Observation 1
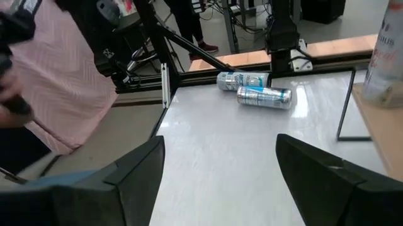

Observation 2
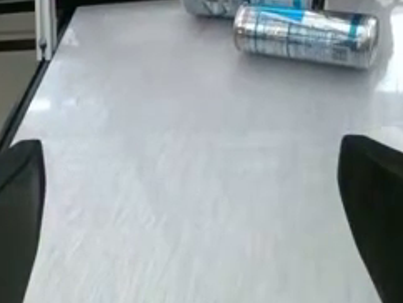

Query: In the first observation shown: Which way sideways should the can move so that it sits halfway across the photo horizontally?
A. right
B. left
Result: B.
